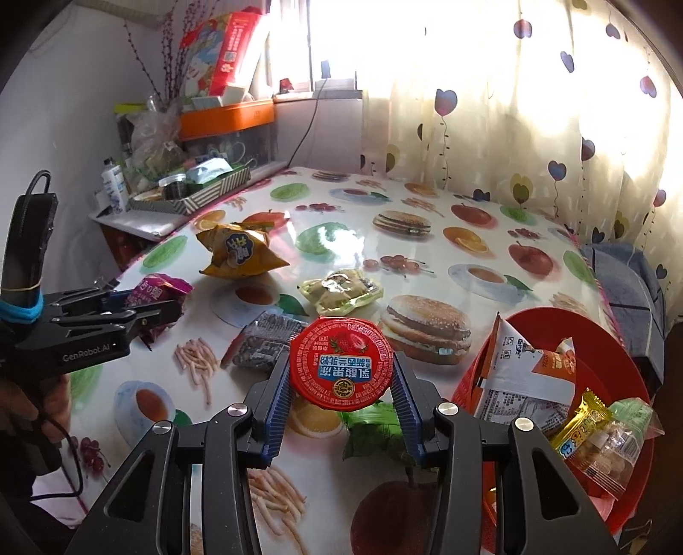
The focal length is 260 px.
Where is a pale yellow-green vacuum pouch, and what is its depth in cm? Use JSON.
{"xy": [340, 288], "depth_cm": 25.4}
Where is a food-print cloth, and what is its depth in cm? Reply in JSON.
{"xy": [342, 239], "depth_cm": 35.9}
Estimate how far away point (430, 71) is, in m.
0.38
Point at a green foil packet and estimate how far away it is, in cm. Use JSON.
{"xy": [372, 427], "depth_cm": 13.8}
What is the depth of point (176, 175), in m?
0.47
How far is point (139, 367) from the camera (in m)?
0.20
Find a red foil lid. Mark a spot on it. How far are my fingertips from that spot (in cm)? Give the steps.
Where the fingertips would meet: pixel (343, 362), depth ~ 12.9 cm
Red foil lid: pixel (340, 363), depth ~ 10.2 cm
Forward = object depth - fingertip depth = 10.2 - 12.9 = -2.7 cm
Right of the fingertips ~ -0.1 cm
Down from the fingertips ~ -0.7 cm
Straight-line distance = sqrt(forward**2 + right**2 + down**2) = sqrt((-2.7)**2 + (-0.1)**2 + (-0.7)**2) = 2.8 cm
